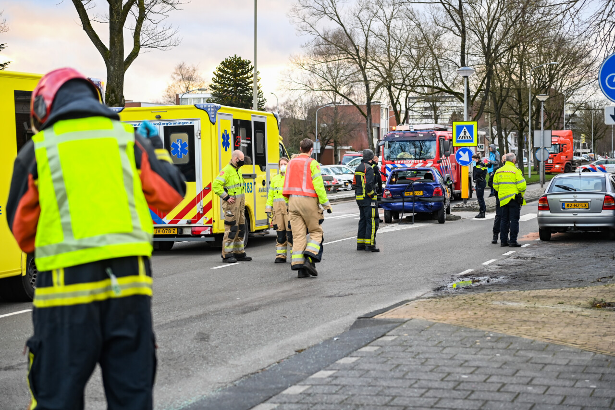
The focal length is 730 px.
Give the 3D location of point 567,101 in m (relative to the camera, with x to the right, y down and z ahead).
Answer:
(18.39, -7.30, 51.47)

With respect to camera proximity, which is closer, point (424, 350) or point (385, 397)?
point (385, 397)

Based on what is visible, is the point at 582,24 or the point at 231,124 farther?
the point at 231,124

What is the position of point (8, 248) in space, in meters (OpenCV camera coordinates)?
(-3.63, 0.53, 8.84)

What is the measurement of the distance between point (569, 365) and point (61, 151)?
4.01m

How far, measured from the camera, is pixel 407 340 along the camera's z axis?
6180 millimetres

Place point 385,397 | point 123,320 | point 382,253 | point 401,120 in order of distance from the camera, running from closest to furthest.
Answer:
point 123,320
point 385,397
point 382,253
point 401,120

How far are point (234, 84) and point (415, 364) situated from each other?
72.8m

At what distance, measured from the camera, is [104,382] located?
2.95 meters

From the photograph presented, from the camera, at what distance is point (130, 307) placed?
9.63ft

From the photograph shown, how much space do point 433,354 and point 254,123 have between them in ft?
36.3

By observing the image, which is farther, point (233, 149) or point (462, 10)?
point (462, 10)

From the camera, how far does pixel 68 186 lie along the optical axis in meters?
2.91

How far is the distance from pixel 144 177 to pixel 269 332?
426 cm

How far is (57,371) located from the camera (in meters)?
2.84

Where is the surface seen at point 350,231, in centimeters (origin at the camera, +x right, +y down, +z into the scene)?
(111, 69, 1908)

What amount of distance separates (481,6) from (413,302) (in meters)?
28.3

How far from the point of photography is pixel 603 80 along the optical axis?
9109 millimetres

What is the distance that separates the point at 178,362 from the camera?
6.07 meters

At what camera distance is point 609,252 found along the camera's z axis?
45.2 ft

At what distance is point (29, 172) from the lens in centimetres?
299

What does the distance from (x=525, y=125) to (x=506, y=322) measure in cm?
5346

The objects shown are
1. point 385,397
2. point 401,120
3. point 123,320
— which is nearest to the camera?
point 123,320
